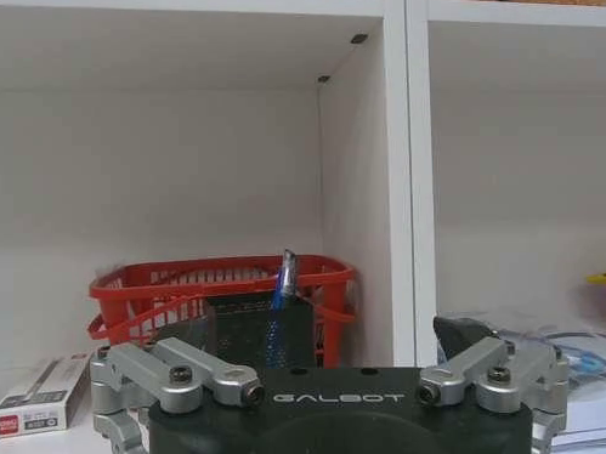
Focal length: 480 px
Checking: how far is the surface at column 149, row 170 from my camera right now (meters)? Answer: 0.570 m.
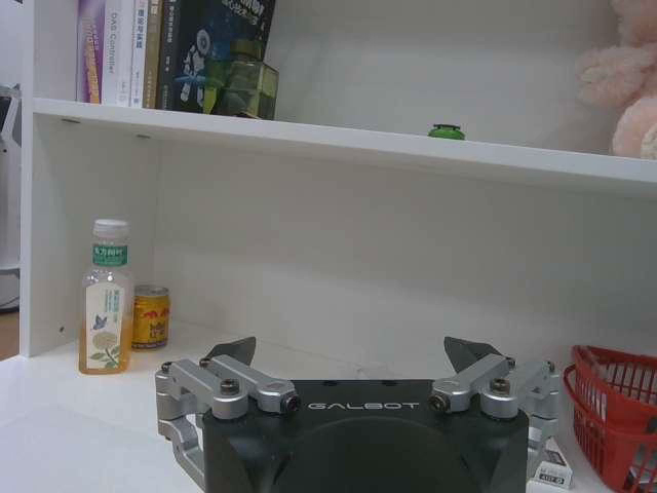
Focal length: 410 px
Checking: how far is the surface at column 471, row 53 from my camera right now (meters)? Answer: 0.568 m.
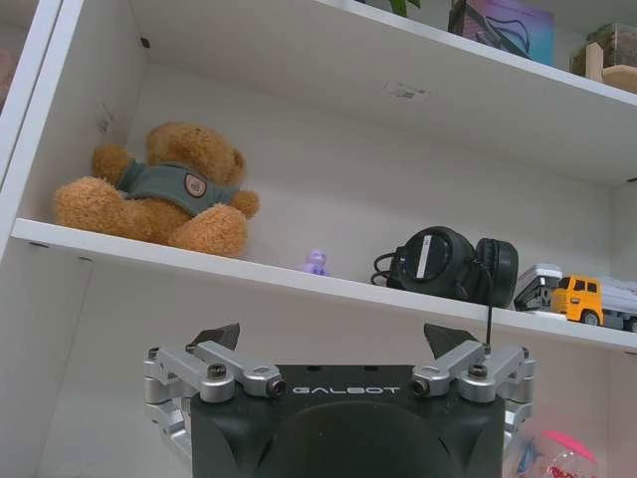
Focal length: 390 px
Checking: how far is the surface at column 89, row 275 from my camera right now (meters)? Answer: 0.573 m.
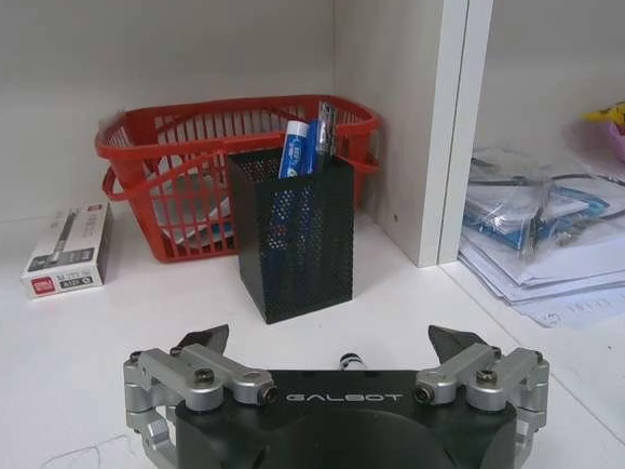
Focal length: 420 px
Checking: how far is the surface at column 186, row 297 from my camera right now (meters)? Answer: 0.340 m.
